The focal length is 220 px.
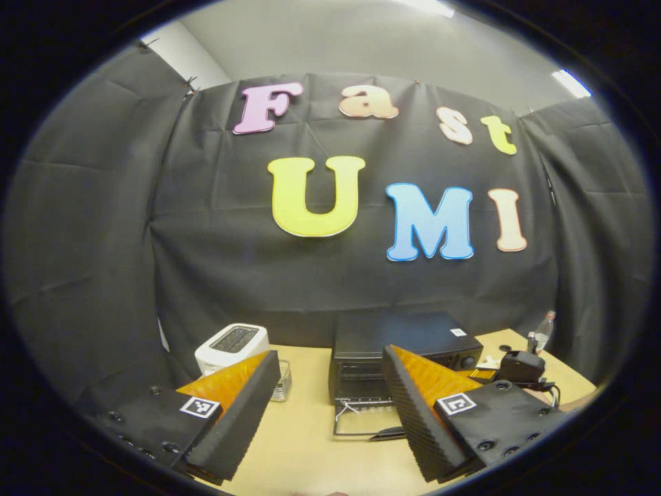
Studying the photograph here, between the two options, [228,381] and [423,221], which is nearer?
[228,381]

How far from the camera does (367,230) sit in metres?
0.740

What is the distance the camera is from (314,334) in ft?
2.473

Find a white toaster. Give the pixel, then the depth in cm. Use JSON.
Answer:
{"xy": [231, 344], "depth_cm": 45.3}

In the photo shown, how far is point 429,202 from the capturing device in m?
0.741

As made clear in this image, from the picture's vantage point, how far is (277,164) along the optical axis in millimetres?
717

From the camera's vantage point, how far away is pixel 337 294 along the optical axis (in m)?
0.751

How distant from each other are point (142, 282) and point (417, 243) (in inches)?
40.72

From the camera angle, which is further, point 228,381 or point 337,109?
point 337,109

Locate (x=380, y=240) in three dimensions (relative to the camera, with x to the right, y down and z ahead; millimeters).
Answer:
(172, -29, 744)

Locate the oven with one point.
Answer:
(401,344)

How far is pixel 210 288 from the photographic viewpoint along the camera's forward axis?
73.1 centimetres

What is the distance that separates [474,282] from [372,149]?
0.703 m

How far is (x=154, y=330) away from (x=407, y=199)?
111.4 centimetres

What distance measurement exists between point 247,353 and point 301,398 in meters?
0.202

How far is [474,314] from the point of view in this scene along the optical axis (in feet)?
2.353

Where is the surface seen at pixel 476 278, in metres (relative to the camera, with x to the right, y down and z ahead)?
(0.584, 0.135, 0.731)

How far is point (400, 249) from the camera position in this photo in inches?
29.45
